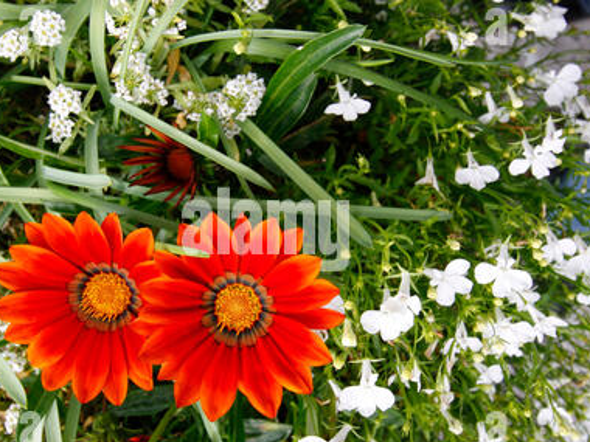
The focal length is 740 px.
(1) What's the distance to the dark ring on flower center at <104, 296> from the camera position? Tell me briefly.
Solution: Along the camera's viewing axis, the dark ring on flower center at <104, 296> is 28.6cm out.
(2) What's the actual width across the dark ring on flower center at <104, 296>? Tell me briefly.
Solution: For the dark ring on flower center at <104, 296>, the width is 2.8cm.
(3) how long is the white flower cluster at <227, 103>
Tell me briefly.
Solution: The physical length of the white flower cluster at <227, 103> comes to roughly 3.6cm.
(4) Determine whether the orange gazania flower at <238, 317> is narrower than 4cm.
Solution: no
(5) What's the range from the camera to the narrow green leaf at <191, 143>? Tell me briefly.
Solution: The distance between the lens and the narrow green leaf at <191, 143> is 27.3cm.
